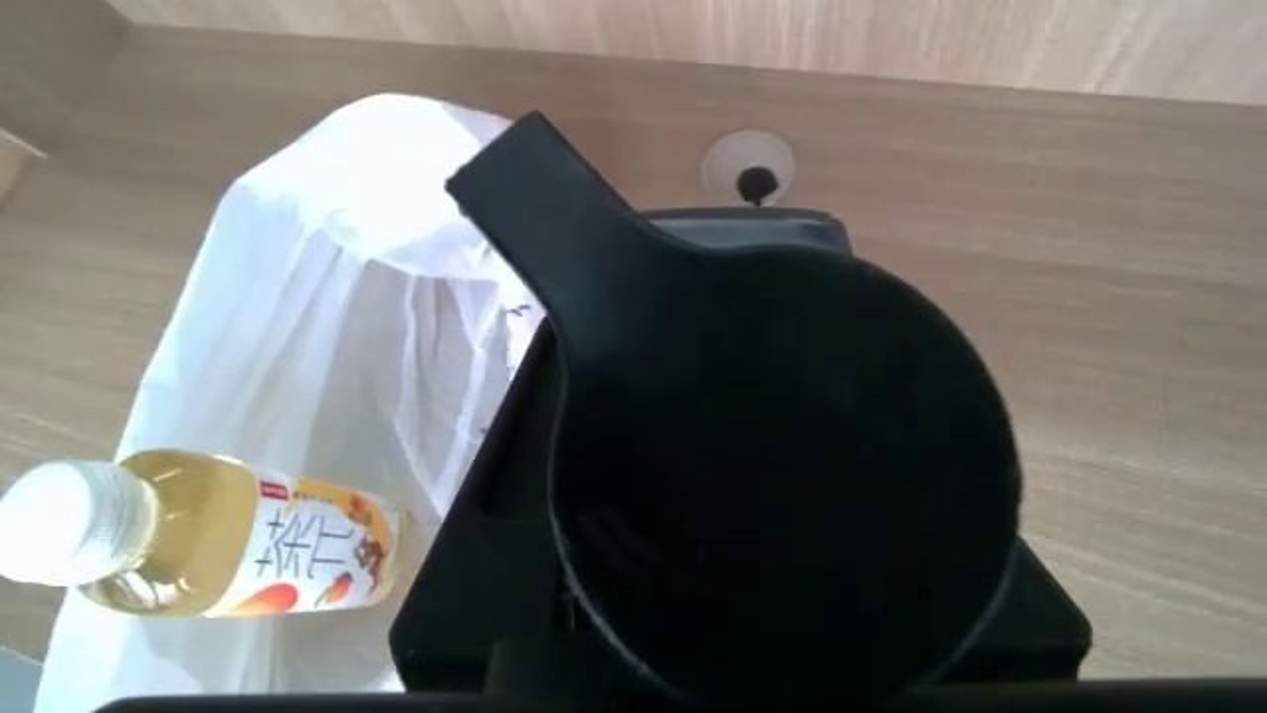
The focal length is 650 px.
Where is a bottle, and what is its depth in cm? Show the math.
Pixel: (183, 533)
Opposite edges: (197, 614), (203, 456)
Size in the image = √((203 - 197)² + (614 - 456)²) = 158 px
Actual size ≈ 6.0 cm
Depth = focal length · actual size / size in the image = 650 · 6.0 / 158 = 24.7 cm
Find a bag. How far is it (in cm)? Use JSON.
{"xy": [359, 315], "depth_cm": 39.1}
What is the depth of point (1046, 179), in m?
0.395
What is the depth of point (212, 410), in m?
0.319
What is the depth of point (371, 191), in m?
0.344
